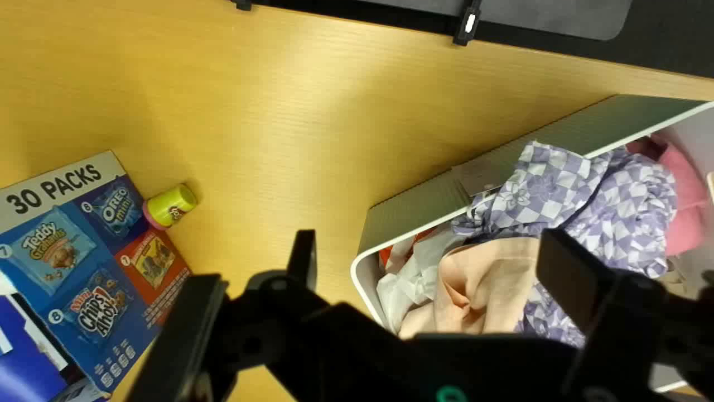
Compared to 6.8cm, is the yellow cup at (x=170, y=206) wider?
Answer:
Nope
Which one is more in the foreground, the peach cloth at (x=496, y=279) or the yellow cup at (x=170, y=206)?
Answer:
peach cloth
Actual length of the yellow cup at (x=170, y=206), please. Measure in cm. Leave out the unit.
Answer:
7
Roughly how far is the yellow cup at (x=170, y=206) from the peach cloth at (x=496, y=279) in the actual scene? Measure in cm. Leave out the unit.
Answer:
43
